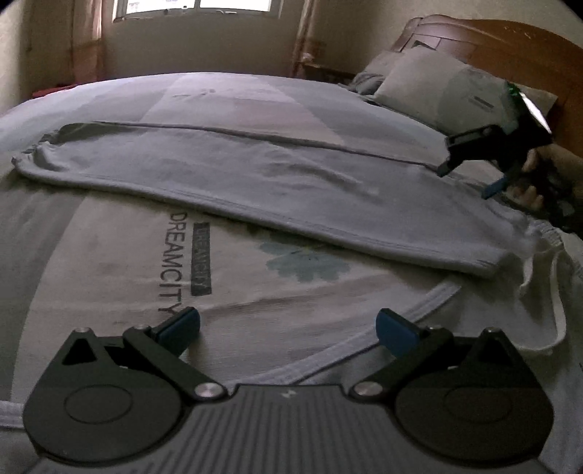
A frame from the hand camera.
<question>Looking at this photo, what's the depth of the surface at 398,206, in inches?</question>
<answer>11.4 in.</answer>
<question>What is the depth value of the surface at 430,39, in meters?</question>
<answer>1.022 m.</answer>
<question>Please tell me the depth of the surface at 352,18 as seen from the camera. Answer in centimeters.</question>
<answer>170.6 cm.</answer>
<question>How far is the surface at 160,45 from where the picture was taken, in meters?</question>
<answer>1.619 m.</answer>
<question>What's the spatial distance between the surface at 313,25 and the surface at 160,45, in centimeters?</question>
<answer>128.2 cm.</answer>
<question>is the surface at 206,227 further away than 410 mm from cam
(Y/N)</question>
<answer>N.</answer>
